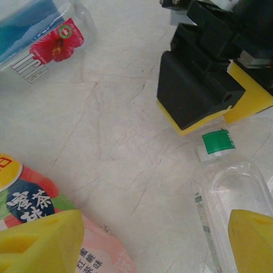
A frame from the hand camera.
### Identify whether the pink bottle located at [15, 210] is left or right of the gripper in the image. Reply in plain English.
Compared with the jaws, the pink bottle located at [15, 210] is off to the left.

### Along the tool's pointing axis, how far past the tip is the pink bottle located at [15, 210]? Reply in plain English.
The approach-axis offset between the TCP and the pink bottle located at [15, 210] is 6.0 centimeters.

